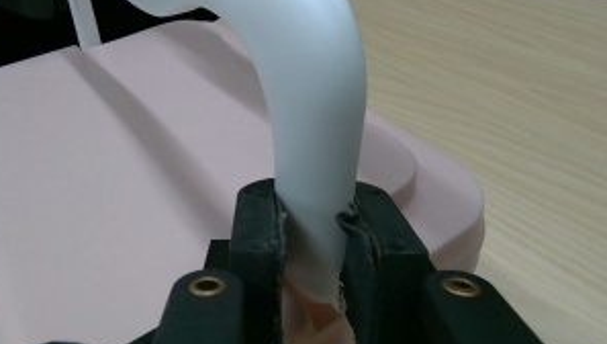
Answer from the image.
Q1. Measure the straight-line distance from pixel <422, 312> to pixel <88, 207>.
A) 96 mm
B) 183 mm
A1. A

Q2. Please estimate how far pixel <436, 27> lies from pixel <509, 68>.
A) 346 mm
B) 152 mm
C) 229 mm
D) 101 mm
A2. D

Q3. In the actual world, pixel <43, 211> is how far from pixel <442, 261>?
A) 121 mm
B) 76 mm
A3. A

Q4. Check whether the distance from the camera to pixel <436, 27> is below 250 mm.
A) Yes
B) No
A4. B

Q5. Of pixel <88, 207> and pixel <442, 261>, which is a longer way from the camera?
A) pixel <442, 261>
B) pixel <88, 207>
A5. A

